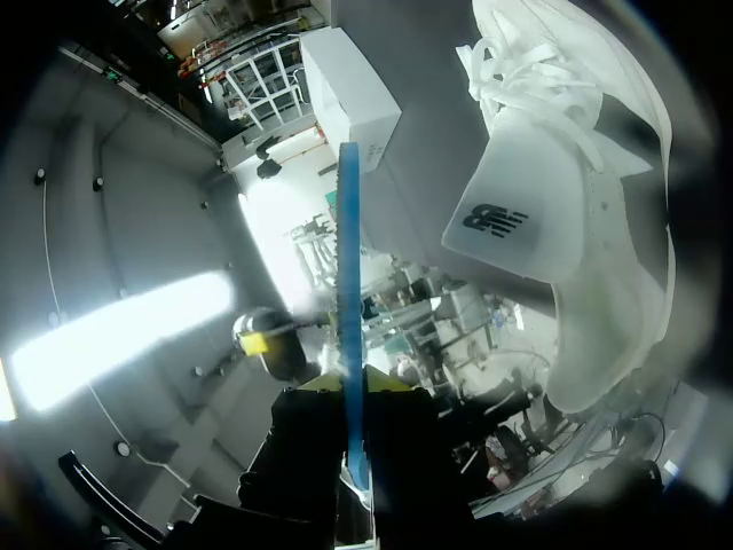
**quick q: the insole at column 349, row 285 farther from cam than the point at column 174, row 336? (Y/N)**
N.

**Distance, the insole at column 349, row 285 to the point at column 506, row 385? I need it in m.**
2.381 m.

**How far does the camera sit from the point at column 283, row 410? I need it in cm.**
6.8 cm.

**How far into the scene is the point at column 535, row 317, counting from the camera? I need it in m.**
1.253 m.

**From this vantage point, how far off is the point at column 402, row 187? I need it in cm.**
58.4 cm.

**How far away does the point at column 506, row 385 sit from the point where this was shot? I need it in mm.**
1761 mm.

